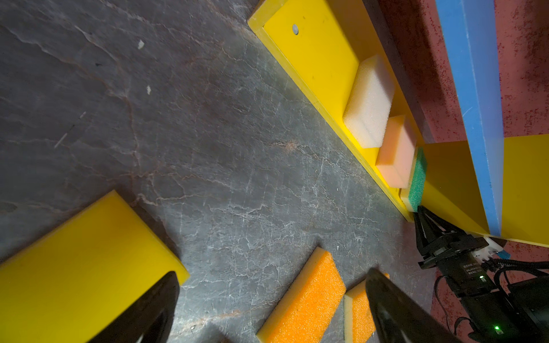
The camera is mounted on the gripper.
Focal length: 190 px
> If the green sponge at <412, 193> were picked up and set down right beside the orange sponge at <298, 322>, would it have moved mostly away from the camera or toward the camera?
toward the camera
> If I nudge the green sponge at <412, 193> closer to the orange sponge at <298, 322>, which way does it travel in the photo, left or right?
left
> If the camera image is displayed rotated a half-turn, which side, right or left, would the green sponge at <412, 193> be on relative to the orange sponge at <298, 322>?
left
